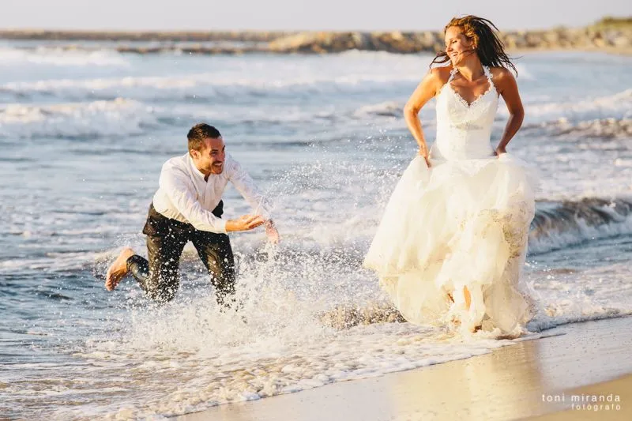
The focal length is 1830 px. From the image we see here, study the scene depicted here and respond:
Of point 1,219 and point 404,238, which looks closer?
point 404,238

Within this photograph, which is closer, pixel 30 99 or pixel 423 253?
pixel 423 253

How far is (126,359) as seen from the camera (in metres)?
12.7

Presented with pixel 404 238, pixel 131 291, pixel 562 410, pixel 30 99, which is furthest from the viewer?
pixel 30 99

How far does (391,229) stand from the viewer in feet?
40.7

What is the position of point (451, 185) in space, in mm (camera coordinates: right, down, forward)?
(903, -169, 12204)

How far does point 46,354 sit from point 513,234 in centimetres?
353

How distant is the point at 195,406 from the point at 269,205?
2655mm

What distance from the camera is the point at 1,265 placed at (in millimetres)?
18199

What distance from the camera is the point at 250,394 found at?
10.6m

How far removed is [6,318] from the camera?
49.1ft

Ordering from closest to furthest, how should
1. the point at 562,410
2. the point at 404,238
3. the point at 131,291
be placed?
the point at 562,410 → the point at 404,238 → the point at 131,291

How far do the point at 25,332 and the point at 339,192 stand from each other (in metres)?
9.71

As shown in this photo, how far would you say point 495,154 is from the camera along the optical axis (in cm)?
1267

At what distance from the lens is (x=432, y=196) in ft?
40.3

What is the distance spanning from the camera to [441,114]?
12591 millimetres

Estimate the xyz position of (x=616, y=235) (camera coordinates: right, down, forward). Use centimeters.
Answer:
(349, 29, 2128)

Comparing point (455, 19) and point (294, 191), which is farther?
point (294, 191)

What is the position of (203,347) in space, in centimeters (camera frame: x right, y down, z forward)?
(-80, 98, 1308)

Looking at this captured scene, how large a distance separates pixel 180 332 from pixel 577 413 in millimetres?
5116

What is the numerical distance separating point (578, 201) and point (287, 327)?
10060 millimetres

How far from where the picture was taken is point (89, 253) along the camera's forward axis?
1917 cm

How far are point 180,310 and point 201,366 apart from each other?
9.06ft
